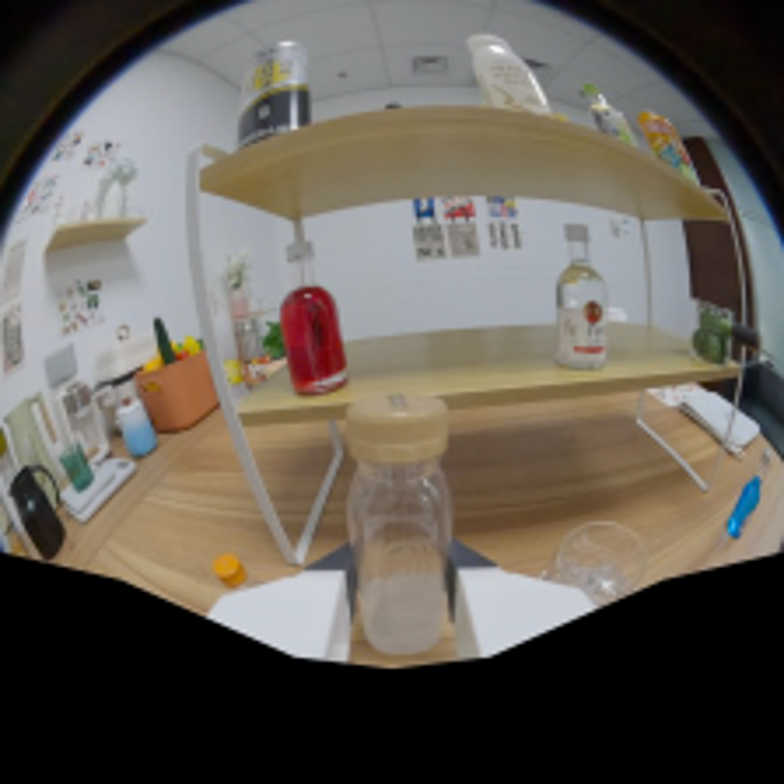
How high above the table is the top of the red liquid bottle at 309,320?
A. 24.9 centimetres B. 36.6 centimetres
A. 24.9 centimetres

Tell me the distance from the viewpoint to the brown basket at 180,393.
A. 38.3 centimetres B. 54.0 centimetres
B. 54.0 centimetres

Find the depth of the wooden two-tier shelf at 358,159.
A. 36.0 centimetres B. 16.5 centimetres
B. 16.5 centimetres

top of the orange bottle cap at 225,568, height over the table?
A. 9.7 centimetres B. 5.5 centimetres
A. 9.7 centimetres

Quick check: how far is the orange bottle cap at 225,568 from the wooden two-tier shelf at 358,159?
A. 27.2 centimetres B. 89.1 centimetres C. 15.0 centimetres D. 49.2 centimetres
A. 27.2 centimetres

